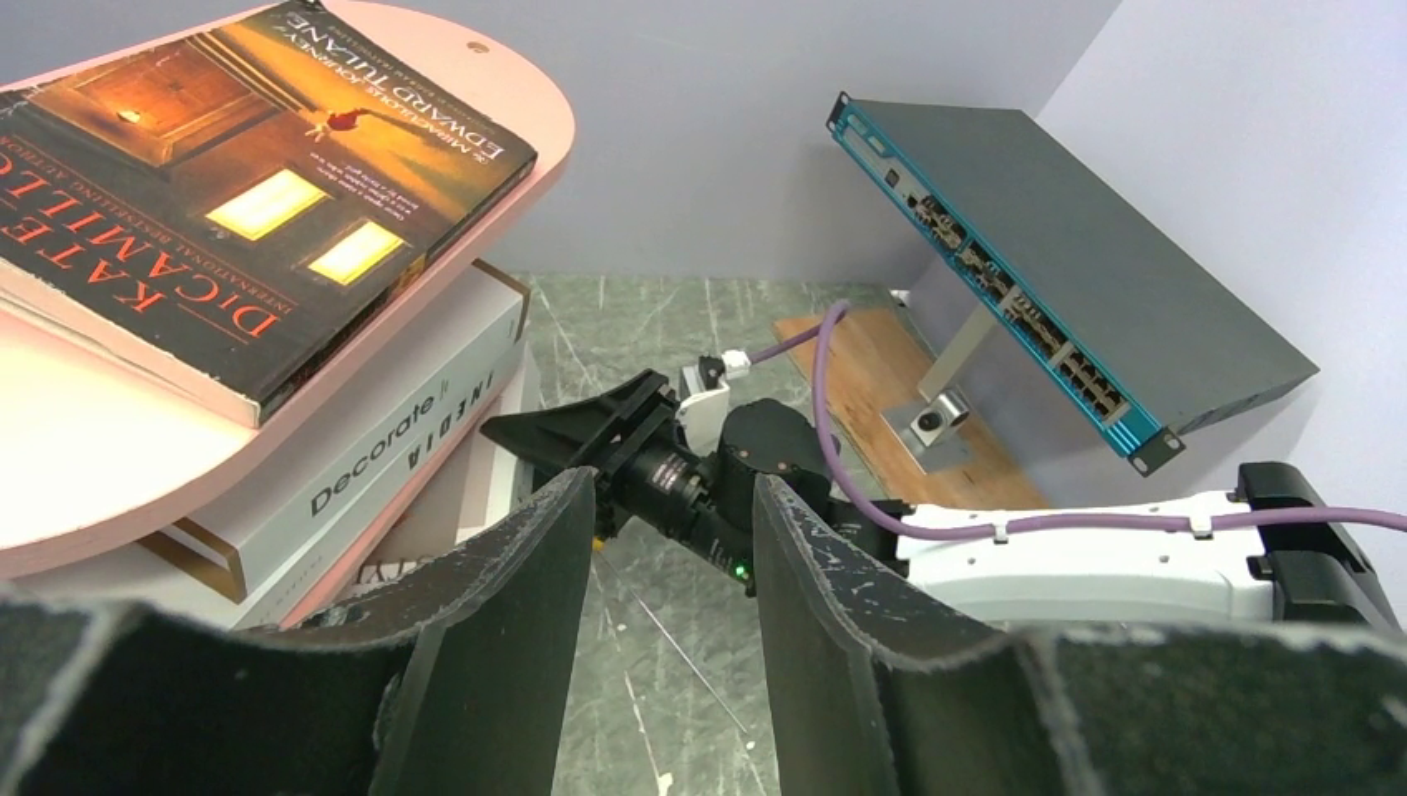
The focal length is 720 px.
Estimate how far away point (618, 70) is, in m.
0.700
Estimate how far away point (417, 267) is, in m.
0.279
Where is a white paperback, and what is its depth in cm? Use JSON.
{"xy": [231, 543], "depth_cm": 27.7}
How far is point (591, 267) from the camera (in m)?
0.894
